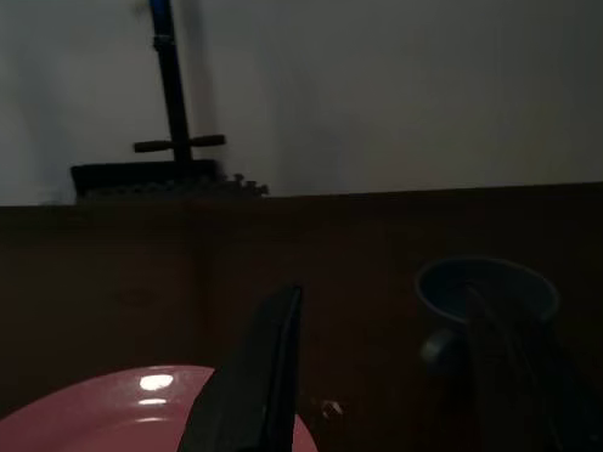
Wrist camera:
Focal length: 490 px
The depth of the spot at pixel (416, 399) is 0.293 m.
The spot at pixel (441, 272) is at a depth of 0.344 m.
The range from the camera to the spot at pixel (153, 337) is 0.378 m.
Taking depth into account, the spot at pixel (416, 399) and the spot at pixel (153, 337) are 0.205 m apart.
